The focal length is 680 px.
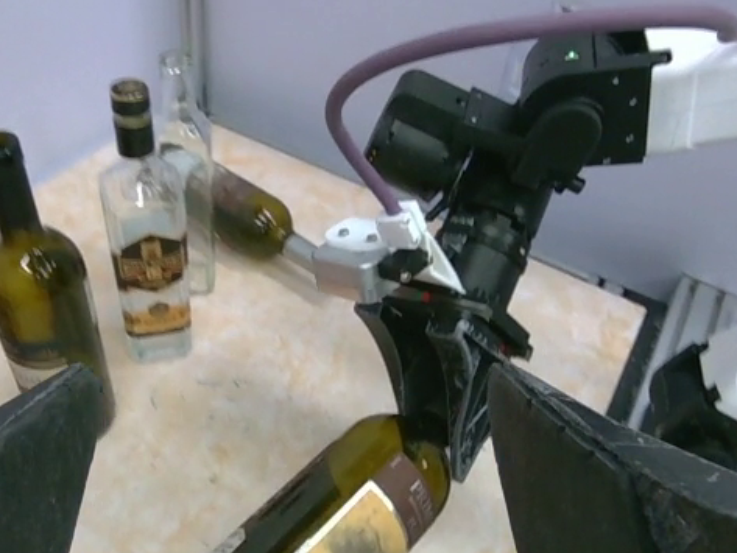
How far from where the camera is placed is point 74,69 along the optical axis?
81.8 centimetres

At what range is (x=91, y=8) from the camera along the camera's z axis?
80.3 cm

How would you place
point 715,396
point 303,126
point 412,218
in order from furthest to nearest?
point 303,126
point 715,396
point 412,218

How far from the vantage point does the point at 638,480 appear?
89mm

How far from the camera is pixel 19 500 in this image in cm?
9.8

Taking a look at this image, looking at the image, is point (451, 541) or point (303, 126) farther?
point (303, 126)

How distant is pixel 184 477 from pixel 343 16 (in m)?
0.597

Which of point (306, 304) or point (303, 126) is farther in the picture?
point (303, 126)

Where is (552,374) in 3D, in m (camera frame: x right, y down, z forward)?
(0.185, 0.101, 0.711)

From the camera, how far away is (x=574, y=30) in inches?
13.94

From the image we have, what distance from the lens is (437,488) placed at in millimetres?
392

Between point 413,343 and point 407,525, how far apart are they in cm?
11.0

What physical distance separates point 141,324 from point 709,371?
466 mm

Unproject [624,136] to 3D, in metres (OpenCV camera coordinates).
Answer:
(0.135, -0.075, 0.380)

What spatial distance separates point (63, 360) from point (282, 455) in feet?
0.693

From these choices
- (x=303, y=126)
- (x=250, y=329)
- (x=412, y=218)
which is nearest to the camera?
(x=412, y=218)

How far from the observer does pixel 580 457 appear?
0.105 meters

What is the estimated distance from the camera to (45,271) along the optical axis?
442mm

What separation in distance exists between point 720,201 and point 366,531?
611 millimetres

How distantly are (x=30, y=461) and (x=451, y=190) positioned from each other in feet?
1.158

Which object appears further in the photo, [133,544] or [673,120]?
[133,544]

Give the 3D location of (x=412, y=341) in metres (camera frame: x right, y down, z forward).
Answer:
(0.025, 0.041, 0.422)

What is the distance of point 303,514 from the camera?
34.6cm
